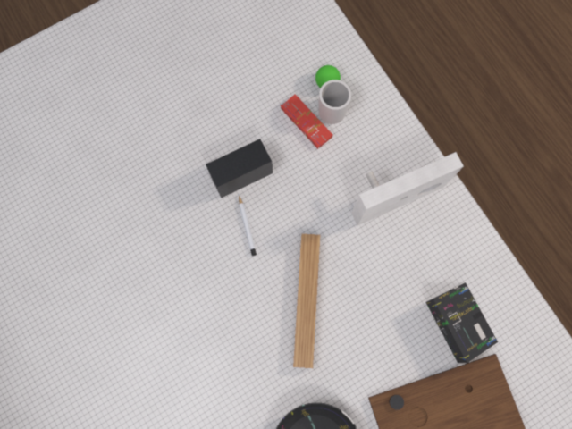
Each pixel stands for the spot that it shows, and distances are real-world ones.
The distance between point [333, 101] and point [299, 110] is 2.4 inches.
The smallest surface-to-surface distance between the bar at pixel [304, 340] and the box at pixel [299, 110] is 5.7 inches.
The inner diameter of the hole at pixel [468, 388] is 0.5 inches.
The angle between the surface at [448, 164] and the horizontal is 0°.
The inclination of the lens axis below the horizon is 77°.
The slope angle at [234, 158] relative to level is 0°.
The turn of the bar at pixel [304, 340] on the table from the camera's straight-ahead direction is 4°.
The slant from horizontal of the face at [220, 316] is 0°.
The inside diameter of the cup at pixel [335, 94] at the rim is 1.7 inches.
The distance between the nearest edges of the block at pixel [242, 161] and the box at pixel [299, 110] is 2.8 inches.
